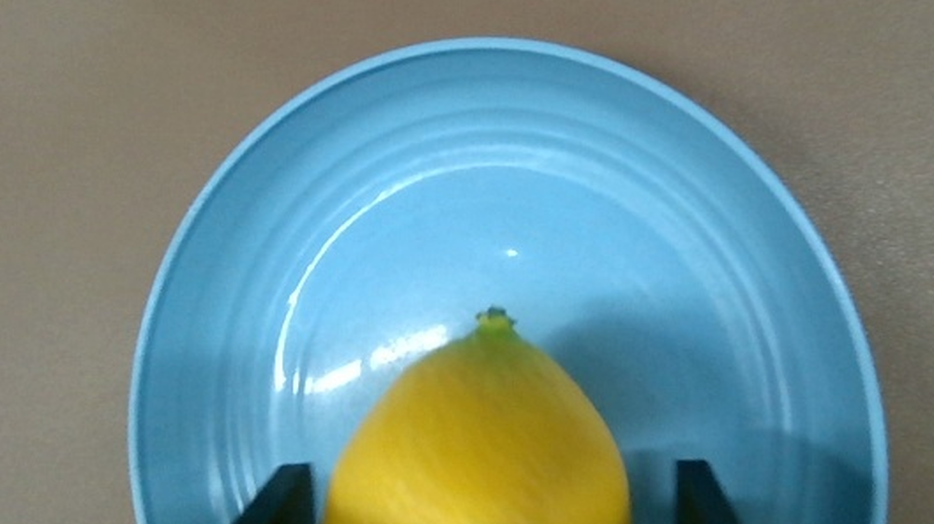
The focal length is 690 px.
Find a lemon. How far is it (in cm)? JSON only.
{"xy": [474, 493], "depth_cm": 11.5}
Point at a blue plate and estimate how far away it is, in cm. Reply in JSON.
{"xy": [502, 189], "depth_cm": 18.8}
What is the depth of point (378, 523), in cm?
11.6
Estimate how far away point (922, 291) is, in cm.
16.5
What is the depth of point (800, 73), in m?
0.177
